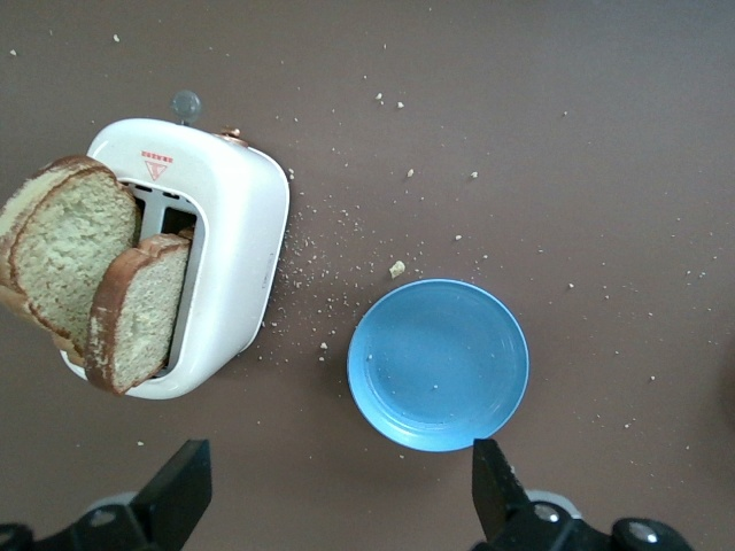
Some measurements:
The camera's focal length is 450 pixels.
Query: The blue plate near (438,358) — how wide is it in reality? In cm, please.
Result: To fit around the blue plate near (438,358), the fingers should spread 19.5 centimetres.
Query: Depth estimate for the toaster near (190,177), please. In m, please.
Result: From where the picture was taken, the toaster near (190,177) is about 0.327 metres away.
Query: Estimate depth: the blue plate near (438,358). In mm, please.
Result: The z-distance from the camera to the blue plate near (438,358) is 501 millimetres.
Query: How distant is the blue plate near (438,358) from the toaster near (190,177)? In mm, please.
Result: The toaster near (190,177) and the blue plate near (438,358) are 318 millimetres apart.
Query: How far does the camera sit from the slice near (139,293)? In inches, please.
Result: Along the camera's viewing axis, the slice near (139,293) is 11.3 inches out.
